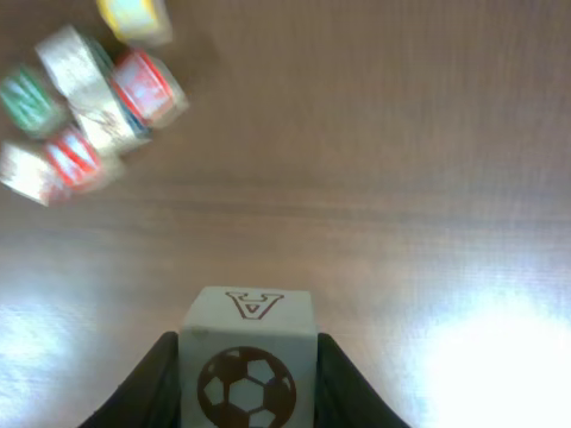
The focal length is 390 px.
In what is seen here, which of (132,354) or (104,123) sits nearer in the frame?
(104,123)

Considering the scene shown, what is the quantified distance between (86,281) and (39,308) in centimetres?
5.4

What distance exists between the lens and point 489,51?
0.255 metres

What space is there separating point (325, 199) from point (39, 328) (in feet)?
0.870

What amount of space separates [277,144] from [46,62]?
0.166m

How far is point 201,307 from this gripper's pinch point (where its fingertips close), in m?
0.016

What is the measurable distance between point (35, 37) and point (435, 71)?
0.287 m

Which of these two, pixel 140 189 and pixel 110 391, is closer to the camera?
pixel 140 189

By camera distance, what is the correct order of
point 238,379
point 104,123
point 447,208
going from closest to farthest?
point 238,379 < point 104,123 < point 447,208

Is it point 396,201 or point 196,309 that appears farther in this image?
point 396,201

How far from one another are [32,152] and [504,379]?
374 millimetres

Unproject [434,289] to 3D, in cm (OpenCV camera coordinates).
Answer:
(10.3, 5.3, 28.2)

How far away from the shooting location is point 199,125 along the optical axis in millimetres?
273

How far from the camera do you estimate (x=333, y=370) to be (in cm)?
7.6

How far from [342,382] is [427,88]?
0.235 m

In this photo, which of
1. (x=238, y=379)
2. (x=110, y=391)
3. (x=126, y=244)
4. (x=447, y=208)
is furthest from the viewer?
(x=110, y=391)

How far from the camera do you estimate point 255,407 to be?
0.087 m

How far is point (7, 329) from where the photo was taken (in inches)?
12.34

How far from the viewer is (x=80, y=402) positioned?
321mm

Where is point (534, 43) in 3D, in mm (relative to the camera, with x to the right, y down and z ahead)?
(152, -105, 252)

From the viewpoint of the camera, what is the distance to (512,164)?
0.265m

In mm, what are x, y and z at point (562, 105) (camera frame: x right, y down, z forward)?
(171, -68, 257)

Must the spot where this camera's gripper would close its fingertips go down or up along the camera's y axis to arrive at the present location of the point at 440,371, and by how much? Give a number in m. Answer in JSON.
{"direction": "down", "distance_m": 0.080}

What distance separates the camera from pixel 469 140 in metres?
0.264

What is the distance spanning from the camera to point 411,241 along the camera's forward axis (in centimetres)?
27.7

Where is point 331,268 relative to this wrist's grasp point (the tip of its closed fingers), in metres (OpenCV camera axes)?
(0.042, 0.005, 0.190)

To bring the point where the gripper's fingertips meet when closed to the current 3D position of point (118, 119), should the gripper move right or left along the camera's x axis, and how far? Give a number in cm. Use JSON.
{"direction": "left", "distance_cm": 10.2}
